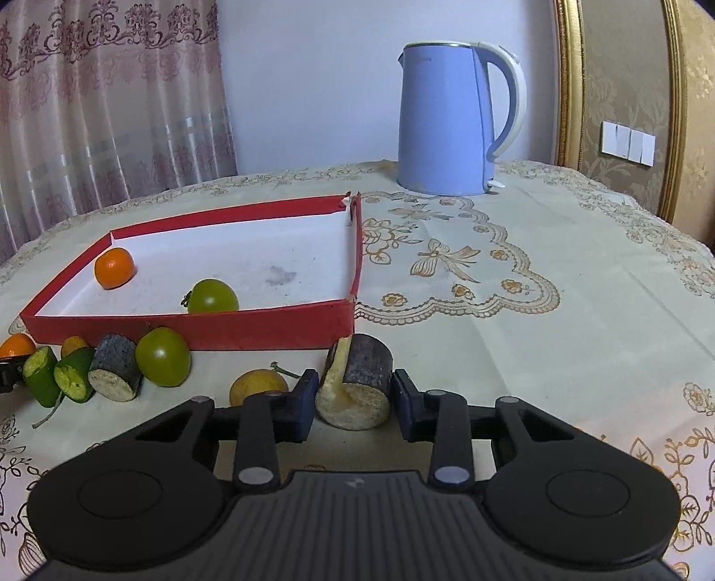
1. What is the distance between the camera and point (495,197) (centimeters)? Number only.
44.1
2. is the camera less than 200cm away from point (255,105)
Yes.
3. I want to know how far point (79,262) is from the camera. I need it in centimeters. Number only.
28.7
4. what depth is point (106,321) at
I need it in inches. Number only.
7.3
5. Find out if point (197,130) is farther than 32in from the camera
Yes.
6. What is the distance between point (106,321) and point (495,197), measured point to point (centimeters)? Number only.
48.4
